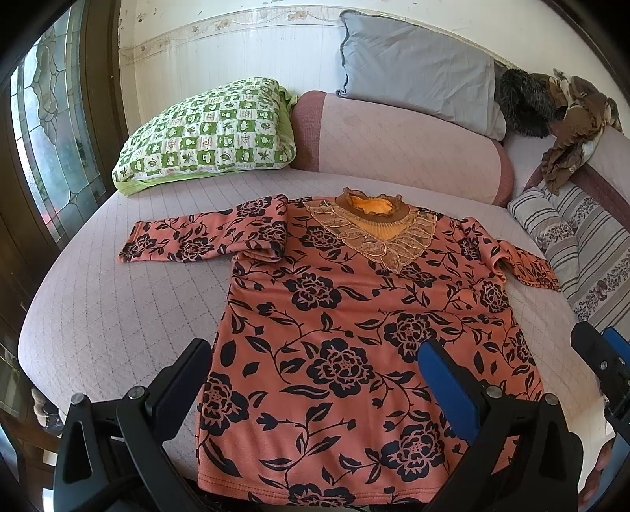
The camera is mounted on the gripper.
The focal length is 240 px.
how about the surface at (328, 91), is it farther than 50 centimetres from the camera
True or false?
True

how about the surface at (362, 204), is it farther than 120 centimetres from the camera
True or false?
False

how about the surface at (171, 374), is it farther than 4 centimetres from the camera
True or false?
True

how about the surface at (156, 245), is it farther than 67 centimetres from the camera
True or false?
False

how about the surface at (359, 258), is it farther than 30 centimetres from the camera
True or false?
True

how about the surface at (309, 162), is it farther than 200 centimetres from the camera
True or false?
False

